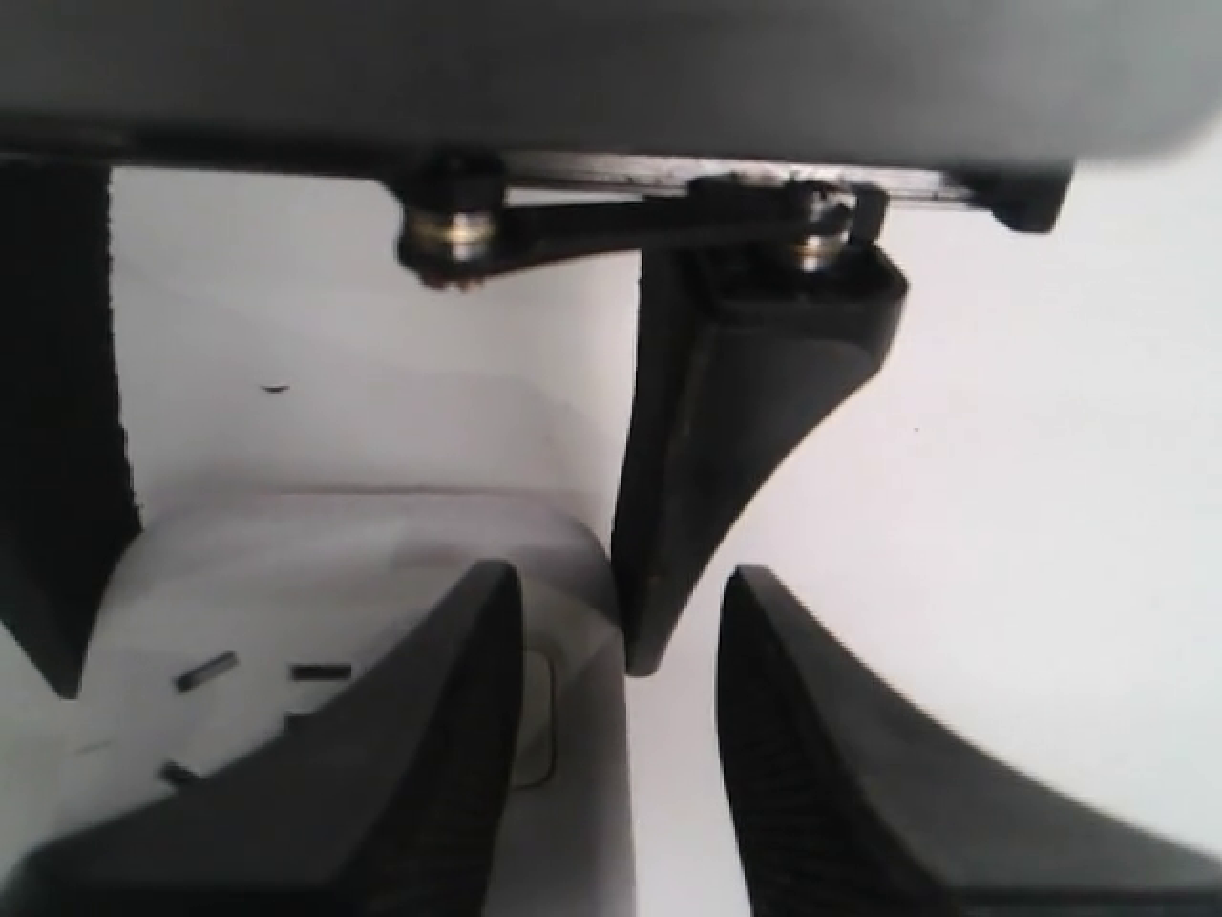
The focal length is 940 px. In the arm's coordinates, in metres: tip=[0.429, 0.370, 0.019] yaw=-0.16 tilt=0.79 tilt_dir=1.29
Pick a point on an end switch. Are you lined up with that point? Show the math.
End switch: pixel (535, 719)
Spot straight below the gripper: (606, 698)
Gap right in the picture ≈ -0.010 m
Gap up in the picture ≈ -0.004 m
Picture right, in the arm's axes = (cos(yaw), sin(yaw)) = (cos(-0.16), sin(-0.16)) = (0.987, -0.159)
Picture up, in the arm's axes = (-sin(yaw), cos(yaw)) = (0.159, 0.987)
Move = gap right × picture right + gap up × picture up = -0.010 × (0.987, -0.159) + (-0.004) × (0.159, 0.987) = (-0.011, -0.002) m
New position = tip + move = (0.429, 0.370) + (-0.011, -0.002) = (0.418, 0.368) m
Distance to move = √((-0.011)² + (-0.002)²) = 0.011 m
Lined up (within 0.02 m)? 0.011 < 0.02, so yes
